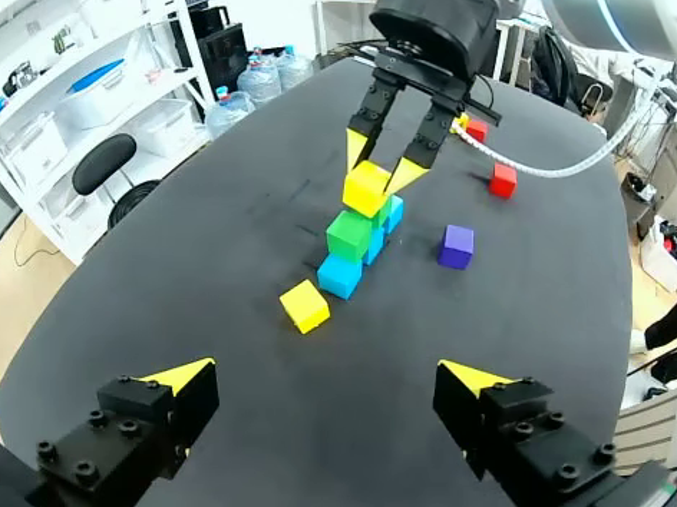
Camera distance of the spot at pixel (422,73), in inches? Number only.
7.6
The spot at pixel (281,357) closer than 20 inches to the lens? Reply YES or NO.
YES.
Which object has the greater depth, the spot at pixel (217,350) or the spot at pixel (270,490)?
spot at pixel (217,350)
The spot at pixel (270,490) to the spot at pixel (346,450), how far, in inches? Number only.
2.8
